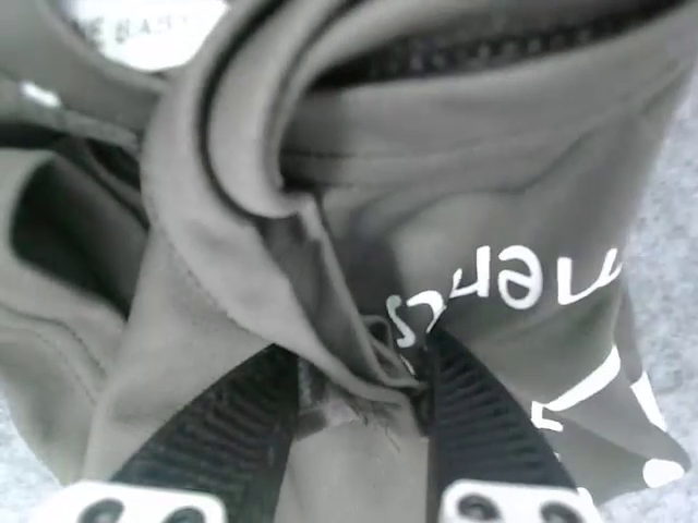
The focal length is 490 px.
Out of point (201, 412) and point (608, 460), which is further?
point (608, 460)

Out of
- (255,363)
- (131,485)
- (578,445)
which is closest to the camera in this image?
(131,485)

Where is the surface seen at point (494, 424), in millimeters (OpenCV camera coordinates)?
(26, 31, 93)

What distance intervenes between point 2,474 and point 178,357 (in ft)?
0.298

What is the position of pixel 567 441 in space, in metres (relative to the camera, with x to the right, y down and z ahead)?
(0.057, 0.049, 0.134)

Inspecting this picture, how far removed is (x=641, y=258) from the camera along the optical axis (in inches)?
4.33

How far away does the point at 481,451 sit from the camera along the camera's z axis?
0.286 ft

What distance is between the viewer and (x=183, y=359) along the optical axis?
0.388 ft

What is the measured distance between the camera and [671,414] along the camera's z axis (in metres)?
0.132

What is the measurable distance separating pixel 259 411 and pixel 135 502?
29mm

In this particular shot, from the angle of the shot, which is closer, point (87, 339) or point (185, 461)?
point (185, 461)

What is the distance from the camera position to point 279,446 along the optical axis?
9.7 cm

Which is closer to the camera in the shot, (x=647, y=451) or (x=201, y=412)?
(x=201, y=412)

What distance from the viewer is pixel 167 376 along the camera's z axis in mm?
120

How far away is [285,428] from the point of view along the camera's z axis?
0.101 m

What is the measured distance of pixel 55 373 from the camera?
122 millimetres

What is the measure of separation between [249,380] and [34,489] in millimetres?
108

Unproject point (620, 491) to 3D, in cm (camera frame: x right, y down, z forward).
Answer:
(7.5, 6.6, 14.2)

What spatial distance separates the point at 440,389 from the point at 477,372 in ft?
0.035

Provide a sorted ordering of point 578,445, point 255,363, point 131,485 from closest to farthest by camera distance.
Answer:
point 131,485, point 255,363, point 578,445

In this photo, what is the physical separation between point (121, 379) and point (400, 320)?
0.227ft

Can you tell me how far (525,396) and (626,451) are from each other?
38 millimetres

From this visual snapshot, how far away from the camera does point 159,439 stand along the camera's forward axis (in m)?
0.087
